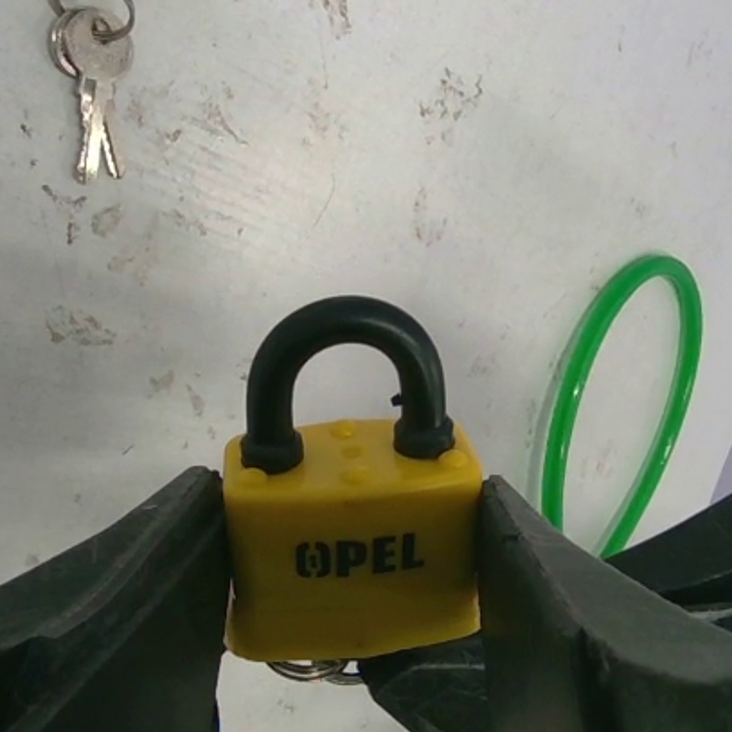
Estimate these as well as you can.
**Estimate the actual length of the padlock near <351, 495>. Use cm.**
6.3

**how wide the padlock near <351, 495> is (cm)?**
4.2

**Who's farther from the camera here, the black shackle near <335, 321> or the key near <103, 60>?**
key

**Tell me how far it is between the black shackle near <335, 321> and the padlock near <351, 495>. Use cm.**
2.8

